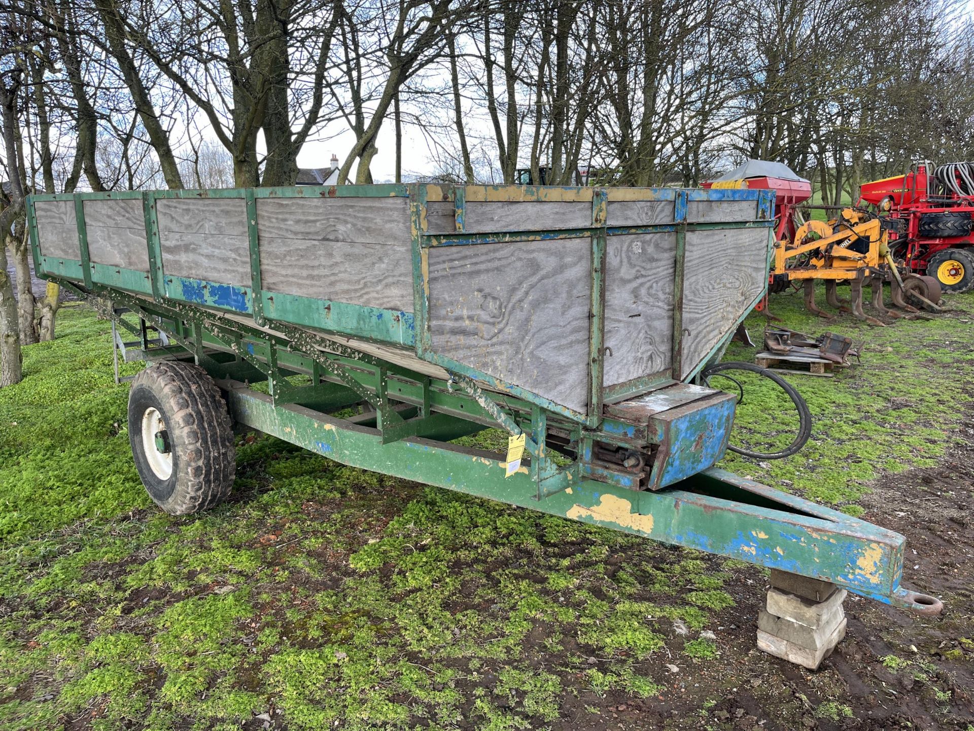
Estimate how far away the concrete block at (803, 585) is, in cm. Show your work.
Endpoints: (770, 573), (838, 589)
Actual span: about 26.5 cm
Span in the image = sqrt((838 - 770)^2 + (589 - 573)^2) = 70 px
Focal length: about 700 px
Depth = focal length * actual span / span in the image = 700 * 26.5 / 70 = 265.0 cm
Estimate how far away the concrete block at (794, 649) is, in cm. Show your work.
Endpoints: (757, 642), (845, 632)
Actual span: about 35.3 cm
Span in the image = sqrt((845 - 757)^2 + (642 - 632)^2) = 89 px
Depth = focal length * actual span / span in the image = 700 * 35.3 / 89 = 277.6 cm
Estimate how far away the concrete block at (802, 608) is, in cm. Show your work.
Endpoints: (766, 609), (843, 609)
Actual span: about 29.9 cm
Span in the image = 843 - 766 = 77 px
Depth = focal length * actual span / span in the image = 700 * 29.9 / 77 = 271.8 cm
